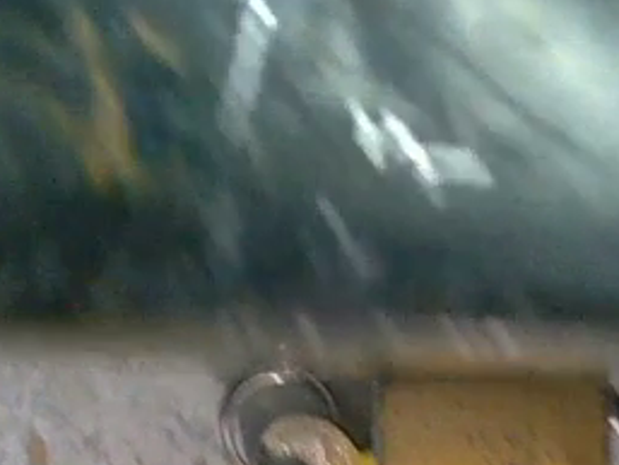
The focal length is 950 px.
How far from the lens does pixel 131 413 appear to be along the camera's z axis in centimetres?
11.4

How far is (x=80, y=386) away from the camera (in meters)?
0.12

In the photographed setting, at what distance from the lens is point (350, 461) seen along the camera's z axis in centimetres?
11.2

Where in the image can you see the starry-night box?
[348,13]

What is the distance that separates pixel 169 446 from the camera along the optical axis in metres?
0.11

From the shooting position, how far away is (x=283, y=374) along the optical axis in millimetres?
117

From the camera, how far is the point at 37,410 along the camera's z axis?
0.373 feet

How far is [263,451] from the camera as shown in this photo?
11.5 centimetres
